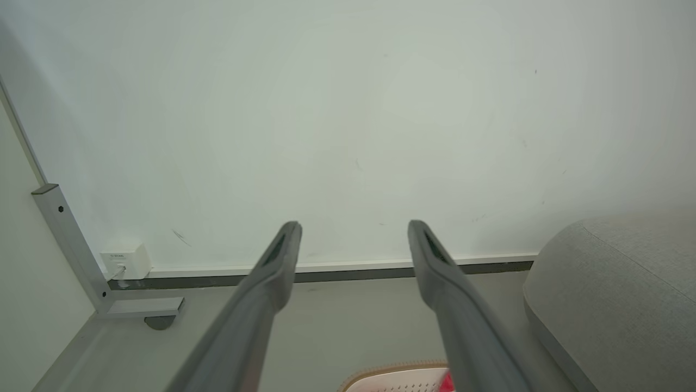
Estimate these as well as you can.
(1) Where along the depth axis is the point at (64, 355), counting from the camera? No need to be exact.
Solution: 50 centimeters.
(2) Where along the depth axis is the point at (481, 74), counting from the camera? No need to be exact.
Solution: 59 centimeters.
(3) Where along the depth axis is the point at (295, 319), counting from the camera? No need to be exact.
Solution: 70 centimeters.
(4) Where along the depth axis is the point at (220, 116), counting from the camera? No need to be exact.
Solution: 57 centimeters.
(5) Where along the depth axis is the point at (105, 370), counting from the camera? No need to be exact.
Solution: 55 centimeters.
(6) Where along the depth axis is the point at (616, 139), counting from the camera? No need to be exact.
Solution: 69 centimeters.
